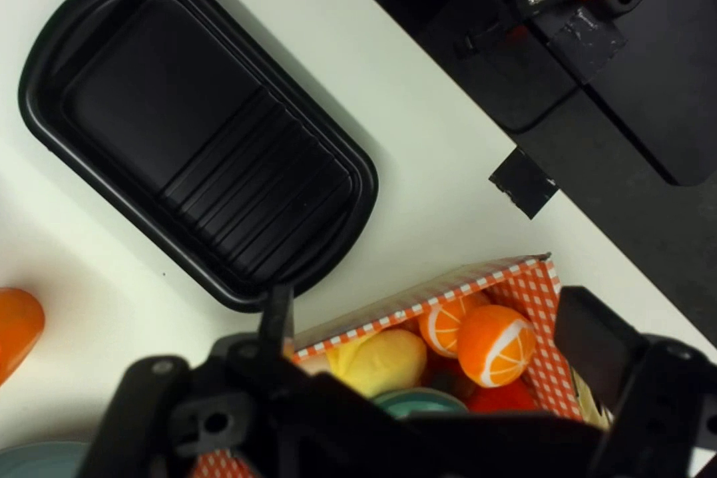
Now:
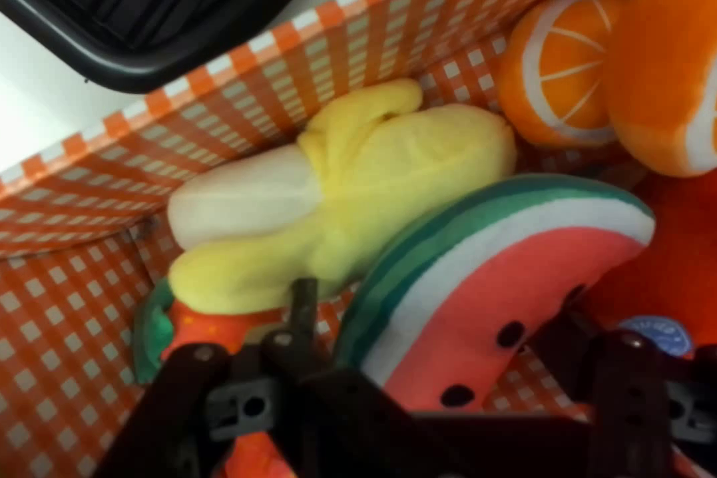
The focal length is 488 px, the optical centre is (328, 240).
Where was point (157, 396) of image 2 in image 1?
on the gripper
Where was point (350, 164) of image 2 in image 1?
[346, 367]
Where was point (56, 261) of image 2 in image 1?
hidden
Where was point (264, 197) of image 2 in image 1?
hidden
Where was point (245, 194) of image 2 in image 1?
hidden
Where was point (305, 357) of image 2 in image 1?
on the gripper
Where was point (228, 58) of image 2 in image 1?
[307, 352]
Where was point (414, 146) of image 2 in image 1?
[376, 358]
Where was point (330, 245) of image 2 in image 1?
hidden
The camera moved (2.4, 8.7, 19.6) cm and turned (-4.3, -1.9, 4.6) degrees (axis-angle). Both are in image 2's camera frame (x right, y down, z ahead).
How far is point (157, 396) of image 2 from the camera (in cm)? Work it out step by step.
Same point in image 1: it moves with the camera, so can't triangulate
Estimated depth ≈ 9.9 cm
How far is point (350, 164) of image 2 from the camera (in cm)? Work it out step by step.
Same point in image 1: (346, 367)
Lens distortion: small
With the camera's turn undone = (346, 367) rotated by (4.3, 1.9, -4.6) degrees = (370, 326)
Parallax in y = 326 - 164 = 162 px
Pixels from centre = 326 - 240 = 86 px
Depth = (focal length · move down - pixels from centre · move ahead) / parallax = (488 · 8.7 - 86 · 19.6) / 162 = (4245.6 - 1685.6) / 162 = 2560 / 162 = 15.8 cm
